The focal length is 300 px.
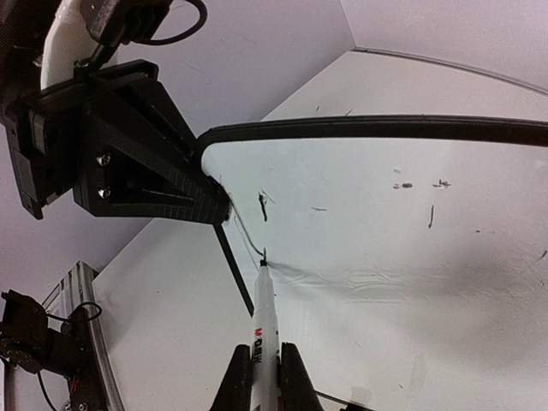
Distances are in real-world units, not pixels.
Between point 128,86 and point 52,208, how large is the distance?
41.9 centimetres

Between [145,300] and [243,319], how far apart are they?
17.2 centimetres

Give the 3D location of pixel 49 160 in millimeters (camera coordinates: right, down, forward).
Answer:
(-100, -21, 109)

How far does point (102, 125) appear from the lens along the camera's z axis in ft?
0.365

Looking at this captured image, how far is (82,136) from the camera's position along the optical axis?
0.383 feet

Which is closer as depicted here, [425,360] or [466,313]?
[466,313]

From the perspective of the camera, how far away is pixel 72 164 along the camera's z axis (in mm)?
126

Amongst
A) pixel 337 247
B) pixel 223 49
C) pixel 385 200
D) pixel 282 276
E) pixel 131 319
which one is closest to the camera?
pixel 385 200

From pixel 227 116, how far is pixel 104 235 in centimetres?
31.9

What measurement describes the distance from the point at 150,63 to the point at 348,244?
0.516ft

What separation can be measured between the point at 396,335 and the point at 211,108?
470mm

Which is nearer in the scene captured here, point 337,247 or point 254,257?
point 337,247

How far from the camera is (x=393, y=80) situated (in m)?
0.443

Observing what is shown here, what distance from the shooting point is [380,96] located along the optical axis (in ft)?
1.418

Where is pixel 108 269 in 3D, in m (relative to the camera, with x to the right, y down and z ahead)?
(-0.290, 0.114, 0.475)

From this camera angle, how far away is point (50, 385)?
349 mm

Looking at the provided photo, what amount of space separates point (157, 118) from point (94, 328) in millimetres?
405

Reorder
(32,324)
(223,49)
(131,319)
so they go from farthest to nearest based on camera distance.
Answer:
(223,49) > (131,319) > (32,324)

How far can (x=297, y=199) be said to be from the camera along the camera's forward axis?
0.367 ft

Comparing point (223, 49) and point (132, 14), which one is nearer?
point (132, 14)

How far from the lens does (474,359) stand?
0.103 m

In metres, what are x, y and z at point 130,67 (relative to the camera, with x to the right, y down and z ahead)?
(-0.082, -0.083, 0.149)

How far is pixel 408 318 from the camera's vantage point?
11.3 cm
